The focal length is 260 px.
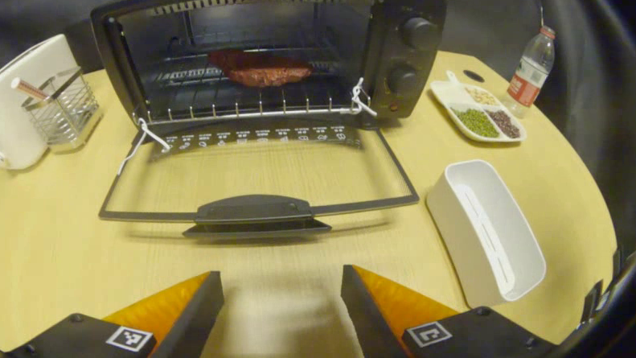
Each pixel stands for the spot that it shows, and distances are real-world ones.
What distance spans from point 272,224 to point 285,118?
0.498 ft

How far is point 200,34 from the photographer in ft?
1.271

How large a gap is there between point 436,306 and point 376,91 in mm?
252

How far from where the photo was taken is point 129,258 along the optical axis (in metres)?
0.182

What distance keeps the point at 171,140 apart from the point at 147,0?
17.7cm

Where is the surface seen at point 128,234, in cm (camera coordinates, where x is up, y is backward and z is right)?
(-6.7, -19.8, -18.3)

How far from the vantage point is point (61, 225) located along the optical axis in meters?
0.182

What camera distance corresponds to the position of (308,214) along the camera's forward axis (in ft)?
0.610

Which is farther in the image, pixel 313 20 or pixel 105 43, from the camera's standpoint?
pixel 313 20

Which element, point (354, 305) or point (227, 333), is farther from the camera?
point (227, 333)

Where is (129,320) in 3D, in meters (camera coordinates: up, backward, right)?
(-0.072, -0.071, -0.074)

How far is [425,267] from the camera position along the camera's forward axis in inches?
8.36

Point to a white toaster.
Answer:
[10, 105]

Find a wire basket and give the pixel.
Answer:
(66, 109)

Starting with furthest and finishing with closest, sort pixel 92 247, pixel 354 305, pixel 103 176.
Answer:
pixel 103 176 → pixel 92 247 → pixel 354 305

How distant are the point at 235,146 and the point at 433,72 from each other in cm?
43.9

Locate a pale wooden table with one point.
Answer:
[33, 249]

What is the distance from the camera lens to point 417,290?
0.197m

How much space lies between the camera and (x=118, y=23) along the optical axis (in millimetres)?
141

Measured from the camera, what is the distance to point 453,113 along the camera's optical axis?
0.335 meters

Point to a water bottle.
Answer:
(531, 72)

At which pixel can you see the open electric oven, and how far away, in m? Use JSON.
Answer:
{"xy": [345, 30], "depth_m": 0.285}

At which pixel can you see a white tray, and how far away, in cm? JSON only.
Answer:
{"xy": [485, 229], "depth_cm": 23.5}
